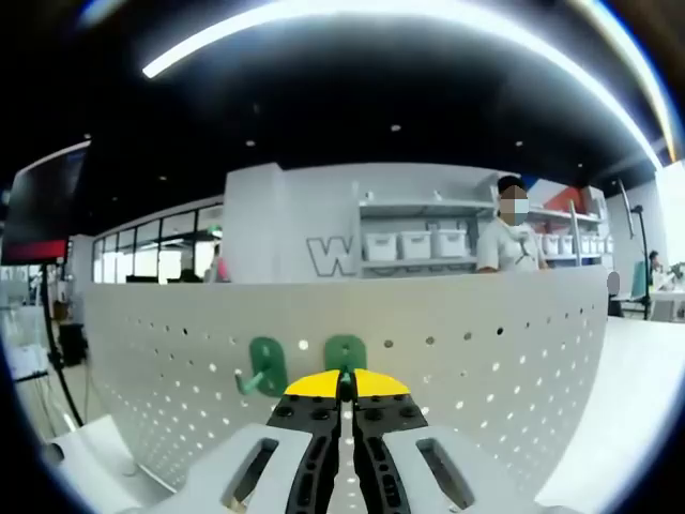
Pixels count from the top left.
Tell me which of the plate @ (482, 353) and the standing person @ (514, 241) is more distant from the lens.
standing person

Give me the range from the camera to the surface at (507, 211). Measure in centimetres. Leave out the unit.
105.9

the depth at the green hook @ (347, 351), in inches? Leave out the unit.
5.0

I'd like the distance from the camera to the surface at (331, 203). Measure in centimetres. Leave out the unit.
271.3

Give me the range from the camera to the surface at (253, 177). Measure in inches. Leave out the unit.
102.5

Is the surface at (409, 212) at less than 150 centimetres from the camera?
No.

